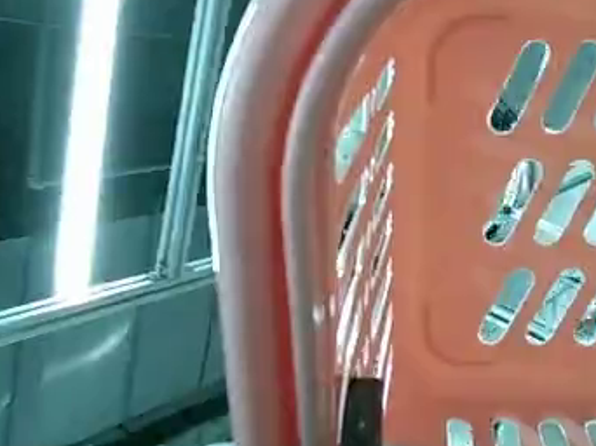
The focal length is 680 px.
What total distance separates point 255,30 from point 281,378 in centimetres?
4.8

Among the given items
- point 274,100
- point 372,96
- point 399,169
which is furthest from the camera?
point 399,169

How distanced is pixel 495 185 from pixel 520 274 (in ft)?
0.124

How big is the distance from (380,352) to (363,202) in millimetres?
62

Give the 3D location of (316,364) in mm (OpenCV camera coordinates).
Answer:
(3, 20, 98)

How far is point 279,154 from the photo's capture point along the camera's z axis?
89 mm

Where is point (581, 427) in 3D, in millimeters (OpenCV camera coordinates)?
(103, 75, 241)

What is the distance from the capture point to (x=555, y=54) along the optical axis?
0.710 feet

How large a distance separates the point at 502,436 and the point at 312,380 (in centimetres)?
16.9

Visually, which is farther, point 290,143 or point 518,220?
point 518,220

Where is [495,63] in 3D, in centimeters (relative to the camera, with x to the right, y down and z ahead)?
(6.7, -5.4, 21.9)

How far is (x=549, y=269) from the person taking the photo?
0.247m

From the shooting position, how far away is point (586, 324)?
0.258 meters

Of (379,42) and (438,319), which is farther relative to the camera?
(438,319)

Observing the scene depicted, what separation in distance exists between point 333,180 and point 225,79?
0.020 meters

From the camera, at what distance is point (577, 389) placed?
253mm

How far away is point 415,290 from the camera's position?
25.0 cm

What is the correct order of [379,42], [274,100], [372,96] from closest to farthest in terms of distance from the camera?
[274,100]
[372,96]
[379,42]

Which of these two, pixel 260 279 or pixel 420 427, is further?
pixel 420 427

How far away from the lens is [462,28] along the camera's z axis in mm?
218

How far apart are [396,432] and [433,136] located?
4.11 inches

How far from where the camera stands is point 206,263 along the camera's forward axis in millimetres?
1420

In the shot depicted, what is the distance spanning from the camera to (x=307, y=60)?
0.277 ft
